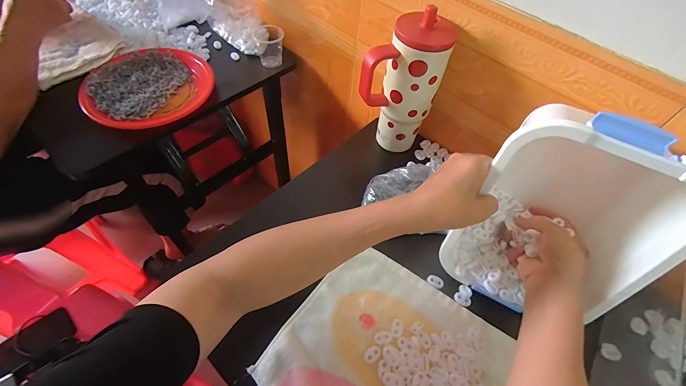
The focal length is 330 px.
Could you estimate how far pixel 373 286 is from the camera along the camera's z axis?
17.76 inches

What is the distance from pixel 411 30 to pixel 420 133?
0.668 feet

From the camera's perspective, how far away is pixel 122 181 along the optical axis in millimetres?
834

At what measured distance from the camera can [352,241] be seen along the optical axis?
1.095ft

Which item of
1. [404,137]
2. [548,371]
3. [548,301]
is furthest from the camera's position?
[404,137]

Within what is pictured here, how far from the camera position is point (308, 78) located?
1.027 meters

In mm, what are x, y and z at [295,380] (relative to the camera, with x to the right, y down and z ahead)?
(-55, 219, 381)

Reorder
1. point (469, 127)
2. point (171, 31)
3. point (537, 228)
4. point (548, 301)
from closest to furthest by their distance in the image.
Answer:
point (548, 301) < point (537, 228) < point (469, 127) < point (171, 31)

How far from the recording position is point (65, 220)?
2.600 feet

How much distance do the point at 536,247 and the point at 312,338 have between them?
308mm

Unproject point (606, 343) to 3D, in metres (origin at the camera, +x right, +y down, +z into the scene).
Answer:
(0.344, 0.196, 0.427)

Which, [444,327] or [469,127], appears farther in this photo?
[469,127]

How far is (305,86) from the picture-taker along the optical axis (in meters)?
1.032

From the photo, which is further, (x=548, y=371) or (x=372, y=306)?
(x=372, y=306)

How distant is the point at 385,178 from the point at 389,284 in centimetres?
16.1

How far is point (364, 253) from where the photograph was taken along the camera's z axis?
0.479 metres

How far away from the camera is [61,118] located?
2.081ft

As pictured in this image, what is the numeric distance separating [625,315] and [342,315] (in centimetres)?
39.3

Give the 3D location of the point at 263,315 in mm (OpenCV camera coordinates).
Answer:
(-103, 160, 426)

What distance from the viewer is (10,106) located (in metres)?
0.591

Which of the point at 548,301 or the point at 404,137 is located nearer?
the point at 548,301

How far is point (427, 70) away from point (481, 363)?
386mm

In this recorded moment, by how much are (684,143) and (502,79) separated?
0.703ft
